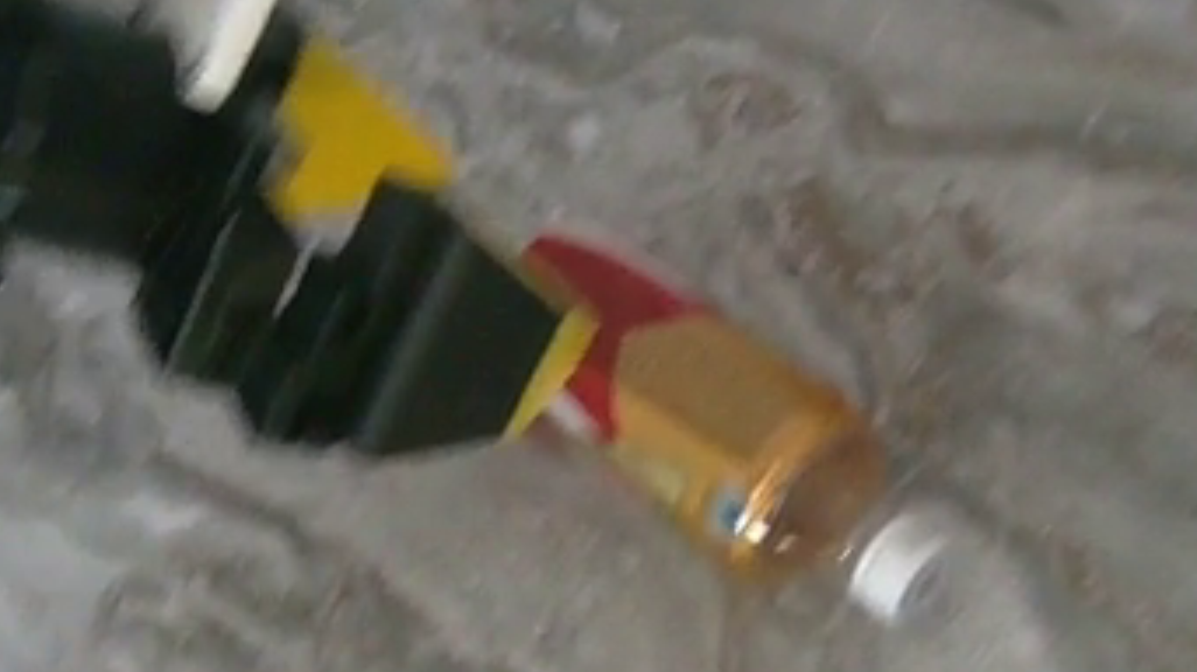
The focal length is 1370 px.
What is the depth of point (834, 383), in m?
0.498
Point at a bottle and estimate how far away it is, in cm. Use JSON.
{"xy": [750, 446], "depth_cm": 41.3}
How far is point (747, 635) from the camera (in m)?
0.450
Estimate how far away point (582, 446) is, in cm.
50.4
